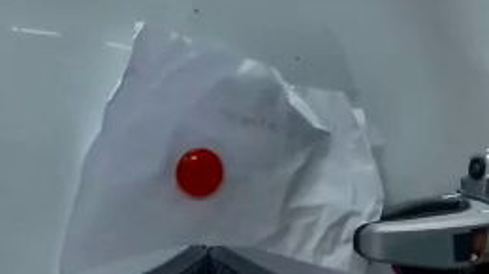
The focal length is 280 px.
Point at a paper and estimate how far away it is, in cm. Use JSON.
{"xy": [252, 147], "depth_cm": 18.8}
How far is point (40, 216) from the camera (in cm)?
15.0
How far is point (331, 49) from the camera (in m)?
0.218
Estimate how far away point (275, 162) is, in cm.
19.1
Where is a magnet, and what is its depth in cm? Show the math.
Position in the image: (198, 173)
Edge pixels: (199, 149), (199, 197)
Span in pixels = 197 - 149 = 48 px
Real span ≈ 3.1 cm
Depth = focal length * real span / span in pixels = 280 * 3.1 / 48 = 18.1 cm
